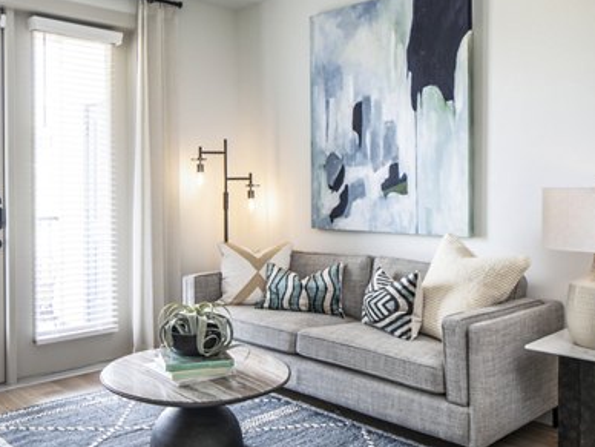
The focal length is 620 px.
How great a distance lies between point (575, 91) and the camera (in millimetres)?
3207

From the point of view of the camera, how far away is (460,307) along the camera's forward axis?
10.1ft

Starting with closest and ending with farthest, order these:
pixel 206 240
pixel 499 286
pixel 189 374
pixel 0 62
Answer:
pixel 189 374 < pixel 499 286 < pixel 0 62 < pixel 206 240

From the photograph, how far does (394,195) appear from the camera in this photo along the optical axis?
12.7 feet

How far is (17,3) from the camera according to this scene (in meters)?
3.64

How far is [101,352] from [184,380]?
6.35 ft

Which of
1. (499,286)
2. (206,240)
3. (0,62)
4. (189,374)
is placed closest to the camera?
(189,374)

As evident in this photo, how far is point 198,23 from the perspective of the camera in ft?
15.2

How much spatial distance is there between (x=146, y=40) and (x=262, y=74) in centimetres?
97

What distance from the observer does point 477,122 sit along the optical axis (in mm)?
3569

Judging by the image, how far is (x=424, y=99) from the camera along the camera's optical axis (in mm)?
3705

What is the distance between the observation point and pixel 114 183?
13.8 feet

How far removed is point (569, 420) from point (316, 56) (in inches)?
107

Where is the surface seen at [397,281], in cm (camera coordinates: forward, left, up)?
(335, -53, -31)

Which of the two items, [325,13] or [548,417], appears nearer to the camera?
[548,417]

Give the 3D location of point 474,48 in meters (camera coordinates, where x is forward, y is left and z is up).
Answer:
(3.55, -0.98, 0.98)

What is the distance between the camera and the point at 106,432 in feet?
9.78

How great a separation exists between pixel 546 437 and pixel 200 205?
2.75 metres

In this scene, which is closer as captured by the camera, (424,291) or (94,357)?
(424,291)

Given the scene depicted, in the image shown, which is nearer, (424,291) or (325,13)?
(424,291)

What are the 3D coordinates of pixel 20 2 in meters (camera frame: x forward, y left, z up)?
(3.65, 1.70, 1.36)

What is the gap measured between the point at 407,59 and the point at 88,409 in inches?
108

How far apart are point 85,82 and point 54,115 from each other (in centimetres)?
34
